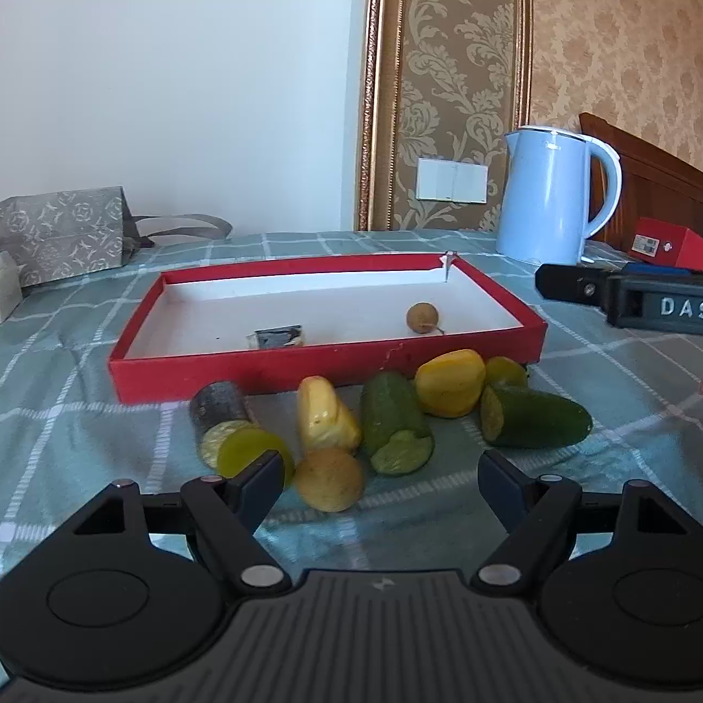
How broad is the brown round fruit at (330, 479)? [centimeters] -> 2.9 centimeters
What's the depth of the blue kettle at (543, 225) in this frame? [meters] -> 0.588 meters
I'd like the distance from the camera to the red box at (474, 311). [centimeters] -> 38.9 centimeters
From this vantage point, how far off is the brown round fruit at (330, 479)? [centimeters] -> 16.5 centimeters
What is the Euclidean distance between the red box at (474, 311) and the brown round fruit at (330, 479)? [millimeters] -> 270 millimeters
